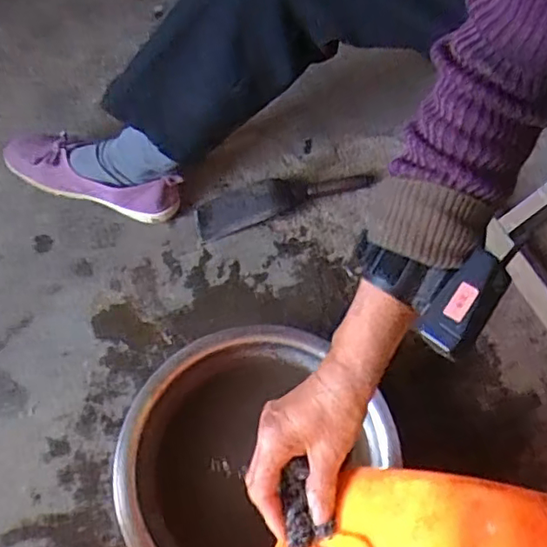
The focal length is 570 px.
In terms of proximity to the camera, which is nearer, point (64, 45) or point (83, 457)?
point (83, 457)

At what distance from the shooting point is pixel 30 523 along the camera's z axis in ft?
2.140

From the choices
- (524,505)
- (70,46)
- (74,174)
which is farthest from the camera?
(70,46)

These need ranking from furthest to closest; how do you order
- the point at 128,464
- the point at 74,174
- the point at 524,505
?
1. the point at 74,174
2. the point at 128,464
3. the point at 524,505

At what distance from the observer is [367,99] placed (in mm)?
799

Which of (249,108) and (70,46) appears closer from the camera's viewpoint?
(249,108)

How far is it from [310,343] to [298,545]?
0.847 feet

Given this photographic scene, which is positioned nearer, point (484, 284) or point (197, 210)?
point (484, 284)

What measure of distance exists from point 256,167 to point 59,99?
0.319 m

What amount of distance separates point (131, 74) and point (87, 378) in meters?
0.366

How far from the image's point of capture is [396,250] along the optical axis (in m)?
0.368

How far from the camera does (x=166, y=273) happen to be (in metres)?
0.754

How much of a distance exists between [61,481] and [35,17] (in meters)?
0.654

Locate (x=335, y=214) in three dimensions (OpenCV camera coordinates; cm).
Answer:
(8.6, -8.2, 78.2)

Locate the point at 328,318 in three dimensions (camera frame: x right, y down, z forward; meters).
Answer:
(0.070, 0.057, 0.717)

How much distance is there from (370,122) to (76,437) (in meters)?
0.577

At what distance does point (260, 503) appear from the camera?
0.388m

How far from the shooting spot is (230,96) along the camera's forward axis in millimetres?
603

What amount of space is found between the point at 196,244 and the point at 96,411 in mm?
245

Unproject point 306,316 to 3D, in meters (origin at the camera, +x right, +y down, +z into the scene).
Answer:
(0.042, 0.055, 0.718)

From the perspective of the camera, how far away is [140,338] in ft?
2.387

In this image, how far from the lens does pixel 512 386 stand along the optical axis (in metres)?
0.684

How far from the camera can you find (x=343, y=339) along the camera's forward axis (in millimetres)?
387
